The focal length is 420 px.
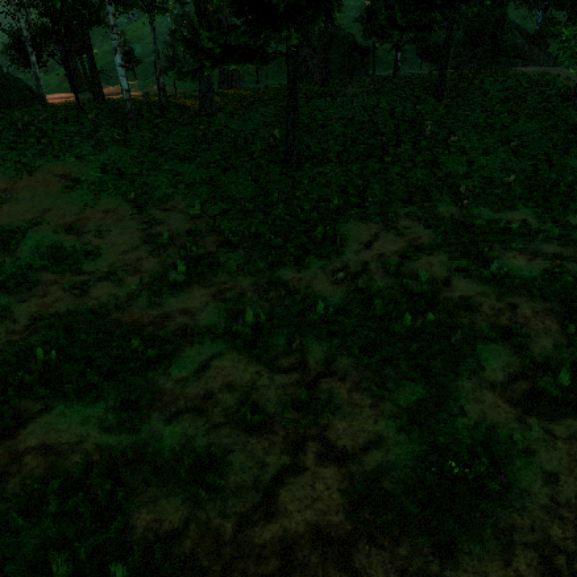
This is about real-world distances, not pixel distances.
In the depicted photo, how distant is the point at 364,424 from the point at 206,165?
13.3 meters

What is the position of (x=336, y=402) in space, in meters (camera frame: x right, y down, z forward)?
(0.76, 1.86, 6.77)

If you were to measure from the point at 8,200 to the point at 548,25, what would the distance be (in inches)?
1523

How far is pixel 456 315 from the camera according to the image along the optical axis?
897 centimetres

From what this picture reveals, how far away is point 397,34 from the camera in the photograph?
71.8ft

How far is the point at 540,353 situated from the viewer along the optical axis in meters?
7.79

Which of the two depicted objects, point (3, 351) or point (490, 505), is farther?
point (3, 351)

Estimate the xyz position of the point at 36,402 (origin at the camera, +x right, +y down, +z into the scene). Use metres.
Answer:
(-4.43, 2.00, 7.00)

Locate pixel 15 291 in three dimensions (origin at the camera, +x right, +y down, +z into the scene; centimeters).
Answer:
(-692, 10, 1023)

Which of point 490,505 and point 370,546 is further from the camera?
point 490,505

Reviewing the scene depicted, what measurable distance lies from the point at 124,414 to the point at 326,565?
388 cm

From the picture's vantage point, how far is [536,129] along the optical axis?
20.9m

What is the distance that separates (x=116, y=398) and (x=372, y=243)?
843cm

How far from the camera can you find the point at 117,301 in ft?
33.0

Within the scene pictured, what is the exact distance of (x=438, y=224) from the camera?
13.4 m

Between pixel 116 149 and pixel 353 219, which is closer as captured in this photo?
pixel 353 219

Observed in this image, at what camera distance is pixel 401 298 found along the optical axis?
9.71 meters

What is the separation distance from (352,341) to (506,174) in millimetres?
12589

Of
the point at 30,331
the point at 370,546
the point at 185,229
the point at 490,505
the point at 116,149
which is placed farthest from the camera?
the point at 116,149

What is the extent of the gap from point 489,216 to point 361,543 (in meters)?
12.1

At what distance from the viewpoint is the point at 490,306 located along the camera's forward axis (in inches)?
361

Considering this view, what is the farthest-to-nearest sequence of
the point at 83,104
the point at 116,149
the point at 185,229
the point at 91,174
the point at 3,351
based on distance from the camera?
the point at 83,104, the point at 116,149, the point at 91,174, the point at 185,229, the point at 3,351

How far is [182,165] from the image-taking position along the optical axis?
54.2ft
